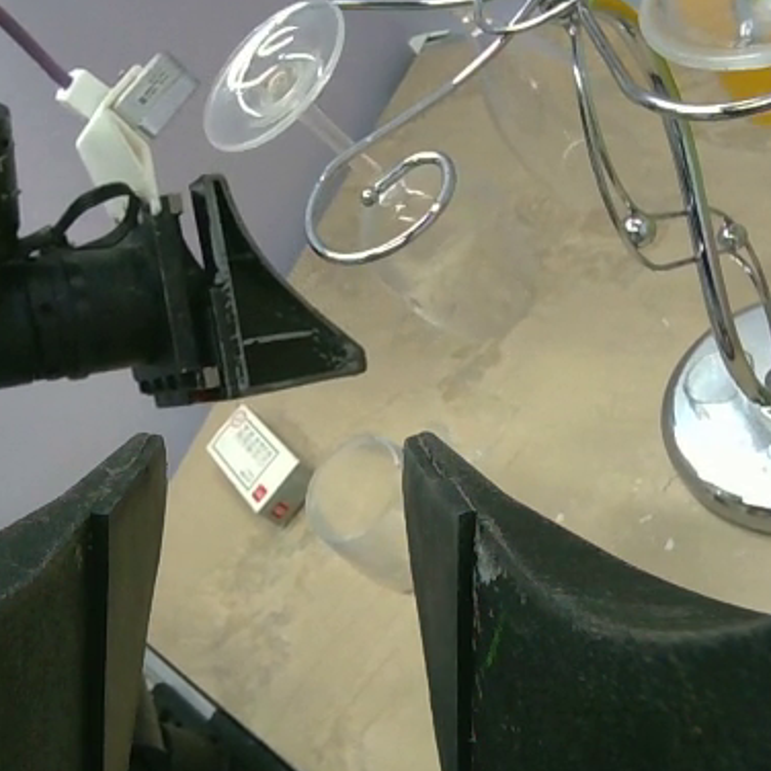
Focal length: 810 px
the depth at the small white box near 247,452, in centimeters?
The camera is 70.1 cm from the small white box near 247,452.
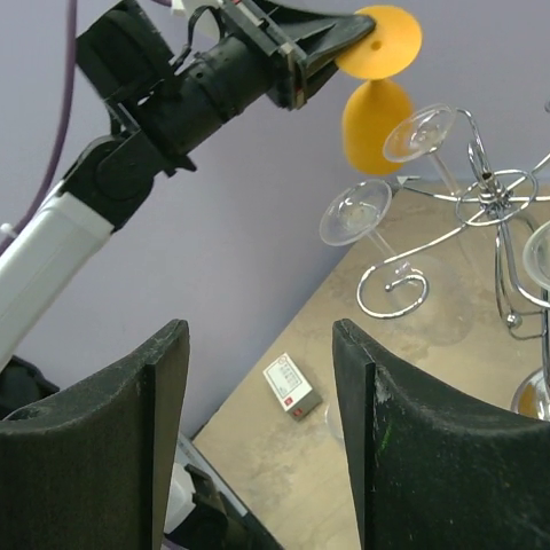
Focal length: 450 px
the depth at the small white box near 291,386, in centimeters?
The camera is 72.9 cm from the small white box near 291,386.
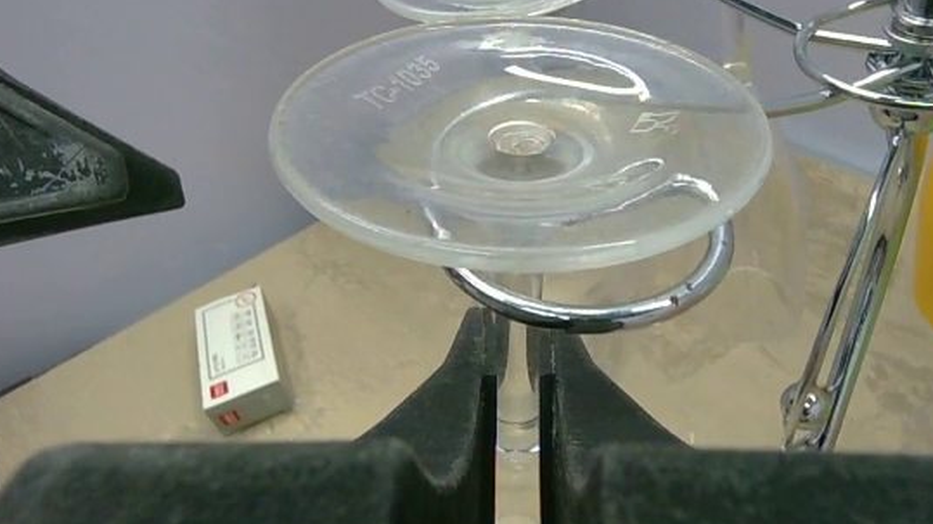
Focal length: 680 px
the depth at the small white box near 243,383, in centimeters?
The camera is 48.9 cm from the small white box near 243,383.
